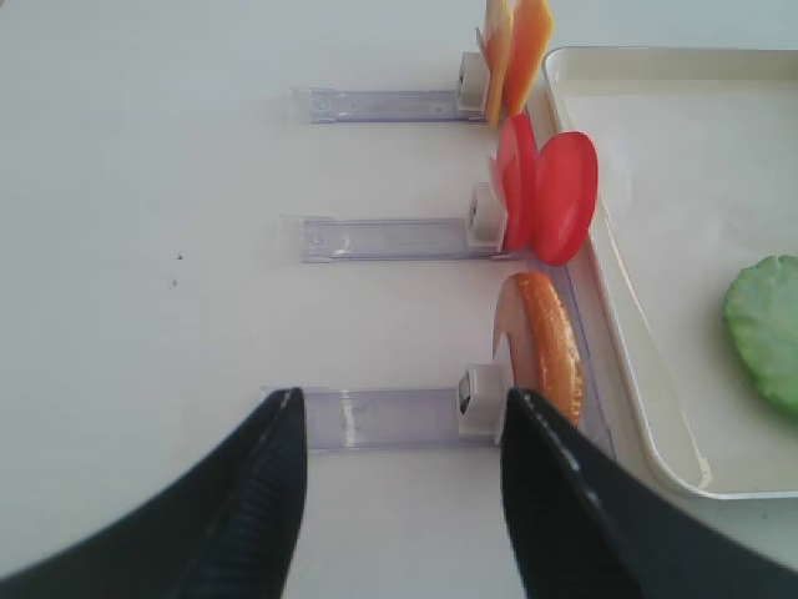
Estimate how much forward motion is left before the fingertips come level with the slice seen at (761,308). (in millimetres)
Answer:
217 mm.
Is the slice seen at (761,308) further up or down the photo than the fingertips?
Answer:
Up.
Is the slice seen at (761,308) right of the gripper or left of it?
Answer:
Right.
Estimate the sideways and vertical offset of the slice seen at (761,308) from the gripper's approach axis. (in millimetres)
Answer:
Right 208 mm, down 78 mm.
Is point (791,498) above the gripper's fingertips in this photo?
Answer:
No.
